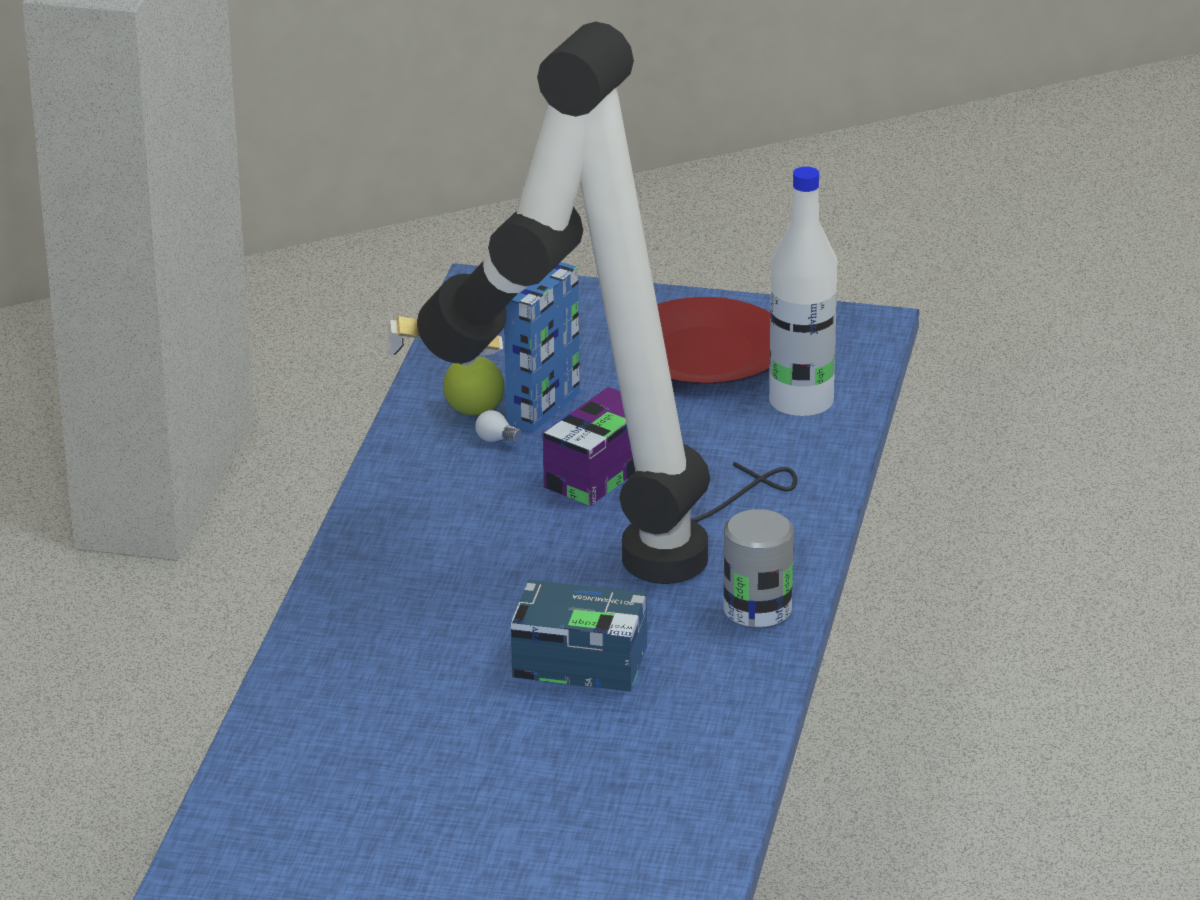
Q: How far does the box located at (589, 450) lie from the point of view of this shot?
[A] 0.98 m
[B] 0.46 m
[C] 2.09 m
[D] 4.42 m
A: D
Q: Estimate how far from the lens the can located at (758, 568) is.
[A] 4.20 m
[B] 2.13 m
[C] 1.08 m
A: A
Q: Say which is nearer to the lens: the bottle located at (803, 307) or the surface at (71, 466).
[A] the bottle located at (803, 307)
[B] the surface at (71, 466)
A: A
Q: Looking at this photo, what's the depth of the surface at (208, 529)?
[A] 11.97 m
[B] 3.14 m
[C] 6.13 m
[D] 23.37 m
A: C
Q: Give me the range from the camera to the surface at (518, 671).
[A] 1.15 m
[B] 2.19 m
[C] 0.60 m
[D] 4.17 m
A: D
